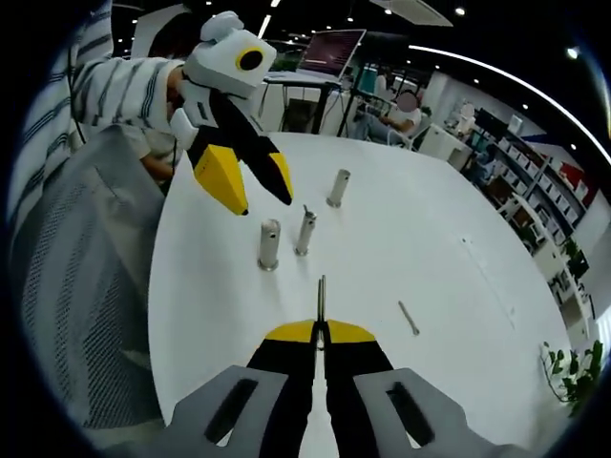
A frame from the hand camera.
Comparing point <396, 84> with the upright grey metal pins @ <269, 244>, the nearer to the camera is the upright grey metal pins @ <269, 244>.
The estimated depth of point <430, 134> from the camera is 2.69 metres.
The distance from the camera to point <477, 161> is 2.77 metres.
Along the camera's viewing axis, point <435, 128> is 2.56 metres out.
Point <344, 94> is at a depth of 1.73 metres.
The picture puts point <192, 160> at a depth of 0.11 metres.
